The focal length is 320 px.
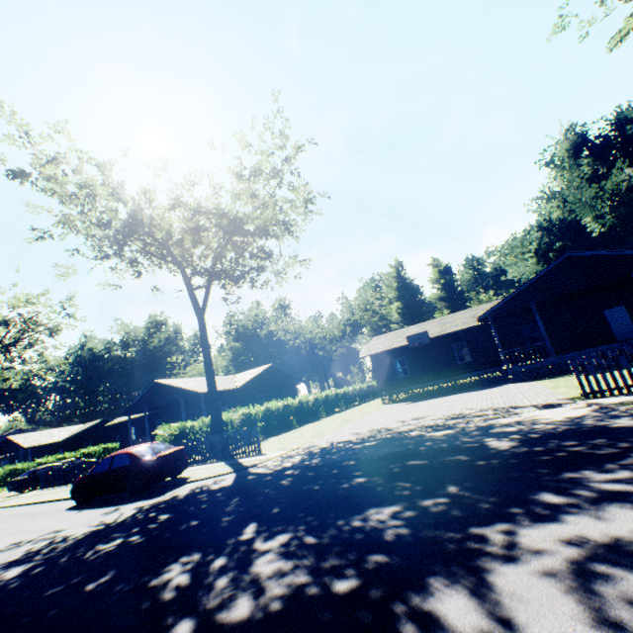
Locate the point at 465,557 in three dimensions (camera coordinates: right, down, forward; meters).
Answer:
(1.51, 2.44, 3.21)

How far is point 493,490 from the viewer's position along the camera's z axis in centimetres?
464

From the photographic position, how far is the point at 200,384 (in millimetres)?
29359

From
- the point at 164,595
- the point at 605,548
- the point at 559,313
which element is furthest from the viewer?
the point at 559,313

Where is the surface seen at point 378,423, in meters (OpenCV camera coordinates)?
(3.06, 5.31, 15.65)

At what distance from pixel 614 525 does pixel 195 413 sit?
35.3m

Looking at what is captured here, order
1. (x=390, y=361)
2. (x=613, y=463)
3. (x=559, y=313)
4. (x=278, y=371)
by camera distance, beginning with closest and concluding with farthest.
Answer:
(x=613, y=463), (x=559, y=313), (x=390, y=361), (x=278, y=371)

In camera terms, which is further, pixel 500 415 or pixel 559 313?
pixel 559 313

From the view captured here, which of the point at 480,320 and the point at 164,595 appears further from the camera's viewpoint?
the point at 480,320

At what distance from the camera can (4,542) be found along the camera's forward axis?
8812mm

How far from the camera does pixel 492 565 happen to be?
2990 mm

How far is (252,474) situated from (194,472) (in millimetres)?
4406

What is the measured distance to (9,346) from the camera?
3738 cm

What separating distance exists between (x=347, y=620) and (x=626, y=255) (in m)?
23.5

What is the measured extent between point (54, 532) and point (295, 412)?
20.9 meters

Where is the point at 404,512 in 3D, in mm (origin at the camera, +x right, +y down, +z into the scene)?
(1272, 2852, 4598)

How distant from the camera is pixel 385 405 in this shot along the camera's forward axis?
1080 inches

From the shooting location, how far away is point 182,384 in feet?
93.1

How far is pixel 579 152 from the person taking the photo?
104 ft

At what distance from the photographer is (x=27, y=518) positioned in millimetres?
11930

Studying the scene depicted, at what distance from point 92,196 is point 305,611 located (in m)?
23.1

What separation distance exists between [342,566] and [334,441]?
987cm

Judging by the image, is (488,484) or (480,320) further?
(480,320)
